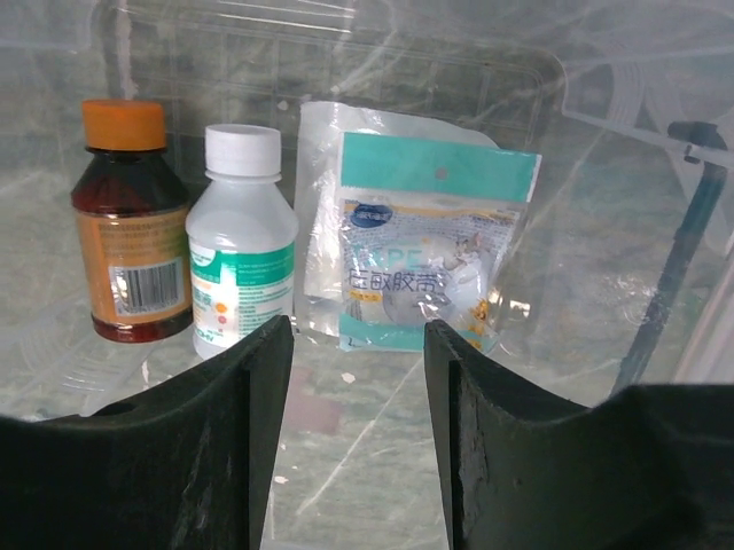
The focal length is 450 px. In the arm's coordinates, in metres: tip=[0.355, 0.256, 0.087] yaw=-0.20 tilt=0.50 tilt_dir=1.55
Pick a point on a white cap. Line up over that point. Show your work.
White cap: at (241, 149)
Where the gripper would land: (378, 274)
Gap right in the image ≈ -0.051 m
Gap up in the image ≈ 0.051 m
Image right, in the arm's axes = (cos(yaw), sin(yaw)) = (cos(-0.20), sin(-0.20)) = (0.980, -0.199)
Image up, in the arm's axes = (-sin(yaw), cos(yaw)) = (0.199, 0.980)
Move = gap right * image right + gap up * image up = -0.051 * (0.980, -0.199) + 0.051 * (0.199, 0.980) = (-0.040, 0.060) m
Target = tip + move = (0.355, 0.256) + (-0.040, 0.060) = (0.315, 0.316) m
Distance to move = sqrt((-0.040)^2 + 0.060^2) = 0.072 m
Lined up before moving (within 0.02 m)? 0.072 >= 0.02, so no
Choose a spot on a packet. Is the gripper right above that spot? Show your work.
Packet: at (431, 211)
Where the gripper would land: (378, 274)
Gap right in the image ≈ 0.020 m
Gap up in the image ≈ 0.027 m
Image right, in the arm's axes = (cos(yaw), sin(yaw)) = (cos(-0.20), sin(-0.20)) = (0.980, -0.199)
Image up, in the arm's axes = (-sin(yaw), cos(yaw)) = (0.199, 0.980)
Move = gap right * image right + gap up * image up = 0.020 * (0.980, -0.199) + 0.027 * (0.199, 0.980) = (0.025, 0.022) m
Target = tip + move = (0.355, 0.256) + (0.025, 0.022) = (0.380, 0.278) m
Distance to move = sqrt(0.025^2 + 0.022^2) = 0.033 m
Lined up (within 0.02 m)? 0.033 >= 0.02, so no
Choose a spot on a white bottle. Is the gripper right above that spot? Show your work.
White bottle: at (241, 224)
Where the gripper would land: (378, 274)
Gap right in the image ≈ -0.053 m
Gap up in the image ≈ 0.023 m
Image right, in the arm's axes = (cos(yaw), sin(yaw)) = (cos(-0.20), sin(-0.20)) = (0.980, -0.199)
Image up, in the arm's axes = (-sin(yaw), cos(yaw)) = (0.199, 0.980)
Move = gap right * image right + gap up * image up = -0.053 * (0.980, -0.199) + 0.023 * (0.199, 0.980) = (-0.047, 0.033) m
Target = tip + move = (0.355, 0.256) + (-0.047, 0.033) = (0.308, 0.289) m
Distance to move = sqrt((-0.047)^2 + 0.033^2) = 0.057 m
Lined up (within 0.02 m)? 0.057 >= 0.02, so no
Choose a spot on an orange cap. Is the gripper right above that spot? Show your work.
Orange cap: at (118, 125)
Where the gripper would land: (378, 274)
Gap right in the image ≈ -0.098 m
Gap up in the image ≈ 0.060 m
Image right, in the arm's axes = (cos(yaw), sin(yaw)) = (cos(-0.20), sin(-0.20)) = (0.980, -0.199)
Image up, in the arm's axes = (-sin(yaw), cos(yaw)) = (0.199, 0.980)
Move = gap right * image right + gap up * image up = -0.098 * (0.980, -0.199) + 0.060 * (0.199, 0.980) = (-0.084, 0.078) m
Target = tip + move = (0.355, 0.256) + (-0.084, 0.078) = (0.271, 0.334) m
Distance to move = sqrt((-0.084)^2 + 0.078^2) = 0.115 m
Lined up (within 0.02 m)? 0.115 >= 0.02, so no
